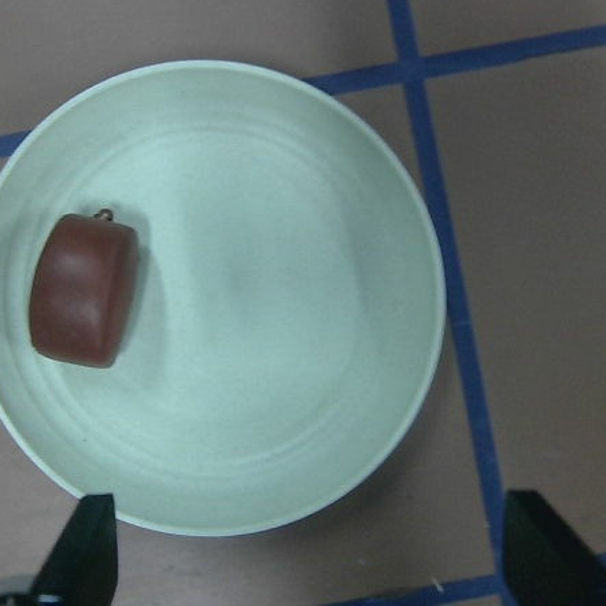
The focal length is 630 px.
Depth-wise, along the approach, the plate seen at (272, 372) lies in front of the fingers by 12.8cm.
